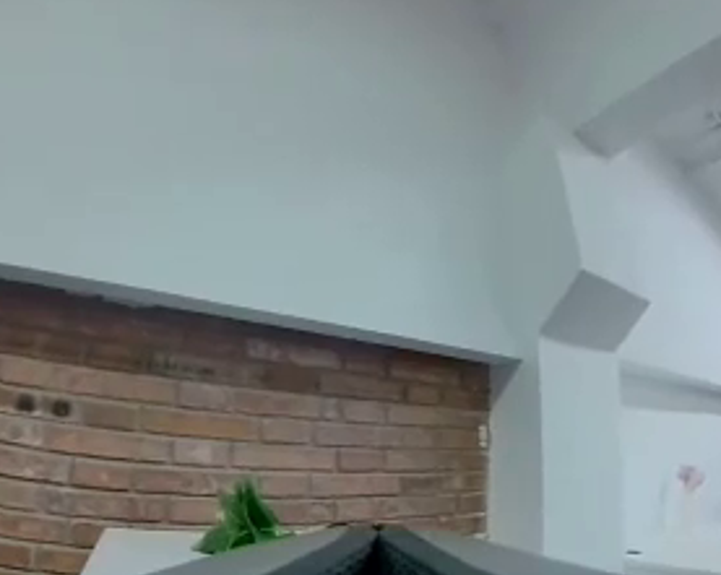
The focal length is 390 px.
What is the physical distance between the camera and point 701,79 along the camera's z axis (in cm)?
88.3

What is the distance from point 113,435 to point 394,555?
77.8 centimetres

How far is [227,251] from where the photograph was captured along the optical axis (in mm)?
750

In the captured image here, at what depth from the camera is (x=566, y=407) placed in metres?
0.964

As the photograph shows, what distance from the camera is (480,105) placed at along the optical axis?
1338 millimetres

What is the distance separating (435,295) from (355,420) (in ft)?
1.183

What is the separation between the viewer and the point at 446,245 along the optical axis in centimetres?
101.9

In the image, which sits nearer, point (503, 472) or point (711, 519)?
point (503, 472)

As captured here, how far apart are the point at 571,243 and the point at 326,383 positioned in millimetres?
722

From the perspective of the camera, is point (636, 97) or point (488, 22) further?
point (488, 22)

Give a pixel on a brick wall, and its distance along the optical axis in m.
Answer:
(66, 461), 0.599 m

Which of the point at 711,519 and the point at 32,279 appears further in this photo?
the point at 711,519

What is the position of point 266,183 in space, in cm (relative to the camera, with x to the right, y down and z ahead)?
(-20.2, -22.7, 83.9)

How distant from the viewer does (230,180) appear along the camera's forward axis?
0.804m

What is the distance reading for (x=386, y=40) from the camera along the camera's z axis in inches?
48.18

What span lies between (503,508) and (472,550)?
106.4 centimetres

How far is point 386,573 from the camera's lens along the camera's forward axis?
0.088 meters

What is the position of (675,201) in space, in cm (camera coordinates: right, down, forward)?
(205.6, -62.4, 217.0)
